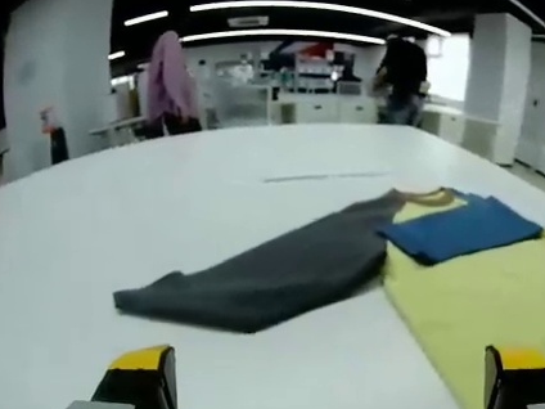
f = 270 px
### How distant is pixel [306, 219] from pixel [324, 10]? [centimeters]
Around 634.9 centimeters.

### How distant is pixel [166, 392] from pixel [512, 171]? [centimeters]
Around 467.5 centimeters.

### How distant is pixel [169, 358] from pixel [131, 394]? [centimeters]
Around 3.0 centimeters.

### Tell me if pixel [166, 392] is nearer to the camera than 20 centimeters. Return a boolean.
True

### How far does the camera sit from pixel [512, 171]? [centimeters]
I'd estimate 295.9 centimeters.

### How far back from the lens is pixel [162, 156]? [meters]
It's roughly 0.772 meters from the lens.

